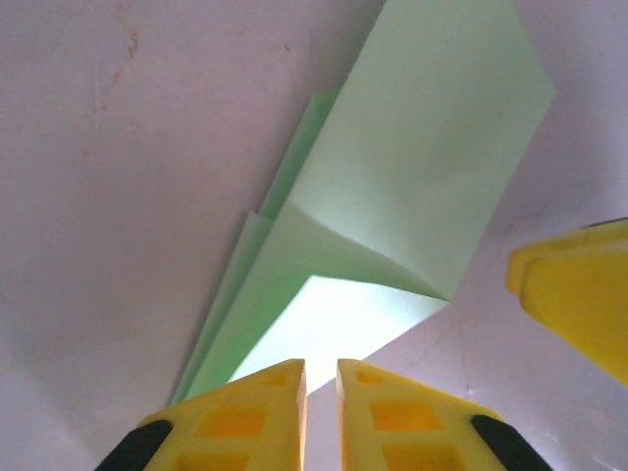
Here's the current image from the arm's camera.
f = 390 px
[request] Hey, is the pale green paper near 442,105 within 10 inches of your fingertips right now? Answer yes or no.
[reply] yes
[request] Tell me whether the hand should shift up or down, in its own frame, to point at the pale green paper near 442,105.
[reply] up
